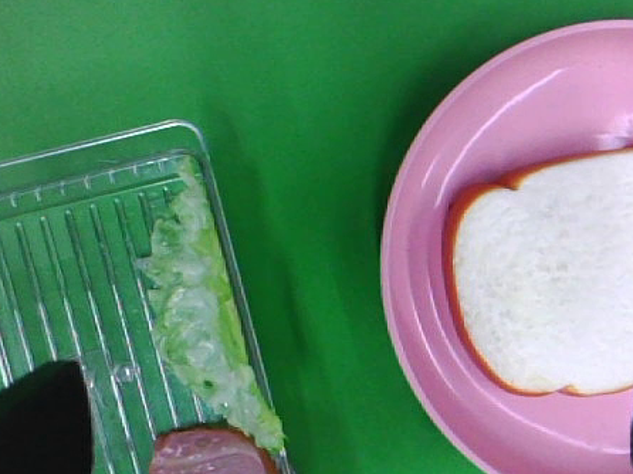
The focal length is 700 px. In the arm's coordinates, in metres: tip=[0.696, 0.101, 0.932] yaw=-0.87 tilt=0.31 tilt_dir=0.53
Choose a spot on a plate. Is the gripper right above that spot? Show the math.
Plate: at (596, 85)
Going straight down, the gripper lands at: (327, 265)
Gap right in the picture ≈ 0.119 m
Gap up in the picture ≈ 0.083 m
Picture right, in the arm's axes = (cos(yaw), sin(yaw)) = (cos(-0.87), sin(-0.87)) = (0.645, -0.764)
Picture up, in the arm's axes = (-sin(yaw), cos(yaw)) = (0.764, 0.645)
Move = gap right × picture right + gap up × picture up = 0.119 × (0.645, -0.764) + 0.083 × (0.764, 0.645) = (0.140, -0.037) m
Target = tip + move = (0.696, 0.101) + (0.140, -0.037) = (0.836, 0.064) m
Length of the move = √(0.140² + (-0.037)²) = 0.145 m
Lined up (within 0.02 m)? 0.145 ≥ 0.02, so no
